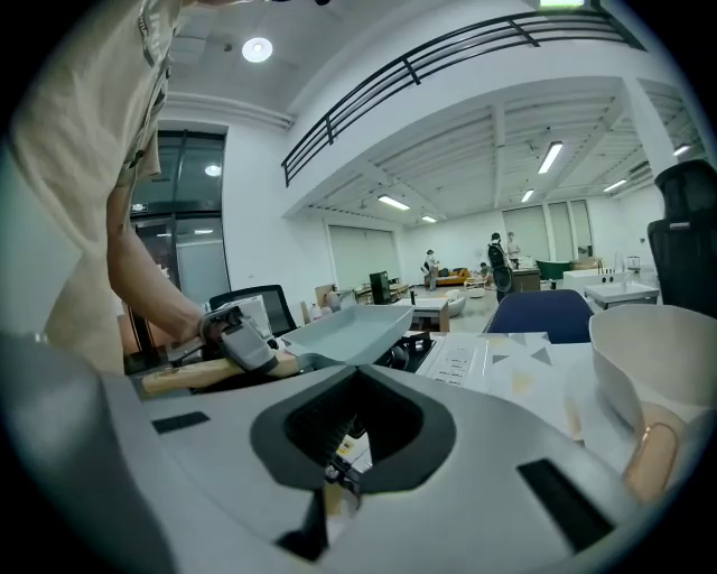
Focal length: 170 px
How much distance separates the camera from the stove at [465, 360]? (Unit: m) Roughly 0.19 m from the viewpoint.
How much distance separates the camera from point [481, 253]? (Unit: m) Roughly 4.53 m from the viewpoint.
How much distance separates the camera from point [493, 156]? (Unit: m) Roughly 1.93 m from the viewpoint.
How much distance separates the camera from point [378, 211]? (Unit: m) Roughly 4.55 m from the viewpoint.
How much distance separates the camera from point [459, 318]? (Unit: m) Roughly 2.81 m from the viewpoint.
How much distance separates the camera from point [420, 169]? (Unit: m) Roughly 2.59 m from the viewpoint.
